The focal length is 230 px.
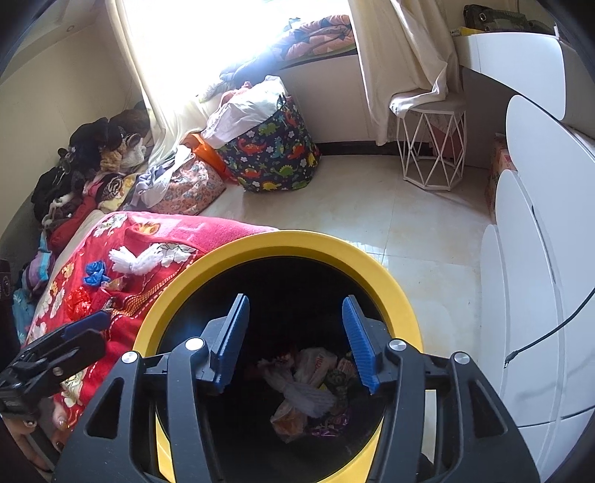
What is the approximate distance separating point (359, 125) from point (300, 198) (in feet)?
1.877

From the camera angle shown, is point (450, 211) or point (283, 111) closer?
point (450, 211)

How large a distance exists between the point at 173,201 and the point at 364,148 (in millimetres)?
1237

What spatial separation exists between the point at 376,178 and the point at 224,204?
94.8cm

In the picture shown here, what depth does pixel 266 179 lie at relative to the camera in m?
1.211

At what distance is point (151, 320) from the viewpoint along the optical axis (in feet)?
0.686

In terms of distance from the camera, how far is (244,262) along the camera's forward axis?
0.830 feet

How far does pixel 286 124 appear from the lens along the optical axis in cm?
104.1

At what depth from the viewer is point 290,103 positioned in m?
1.066

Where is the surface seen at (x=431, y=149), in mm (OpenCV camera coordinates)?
(783, -546, 1061)

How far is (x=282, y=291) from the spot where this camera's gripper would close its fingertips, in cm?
13.9

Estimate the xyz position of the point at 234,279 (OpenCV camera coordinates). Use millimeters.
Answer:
(-72, 42, 259)

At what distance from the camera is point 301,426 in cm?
26.8

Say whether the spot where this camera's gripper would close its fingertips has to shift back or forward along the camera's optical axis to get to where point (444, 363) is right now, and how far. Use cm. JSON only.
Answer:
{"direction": "back", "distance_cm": 6.3}

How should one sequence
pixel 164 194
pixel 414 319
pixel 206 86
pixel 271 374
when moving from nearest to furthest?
pixel 414 319, pixel 271 374, pixel 164 194, pixel 206 86

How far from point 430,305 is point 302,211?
0.744m

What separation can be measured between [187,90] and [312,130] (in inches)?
39.63

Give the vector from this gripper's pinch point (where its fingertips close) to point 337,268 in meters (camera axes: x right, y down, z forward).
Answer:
(0.038, -0.014, 0.081)

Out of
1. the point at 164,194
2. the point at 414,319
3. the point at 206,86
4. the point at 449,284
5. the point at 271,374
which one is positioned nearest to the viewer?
the point at 414,319

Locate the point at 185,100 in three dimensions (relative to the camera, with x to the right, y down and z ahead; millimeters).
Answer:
(-840, -1093, 1334)

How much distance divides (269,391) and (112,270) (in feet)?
1.232

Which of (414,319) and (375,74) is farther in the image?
(375,74)

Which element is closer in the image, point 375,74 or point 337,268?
point 337,268

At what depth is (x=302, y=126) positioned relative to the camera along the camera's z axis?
116.2cm

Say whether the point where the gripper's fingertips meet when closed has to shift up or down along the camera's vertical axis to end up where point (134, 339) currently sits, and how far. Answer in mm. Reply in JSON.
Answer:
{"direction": "down", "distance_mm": 87}

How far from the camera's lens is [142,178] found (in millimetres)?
1273

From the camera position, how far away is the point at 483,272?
54.0 cm
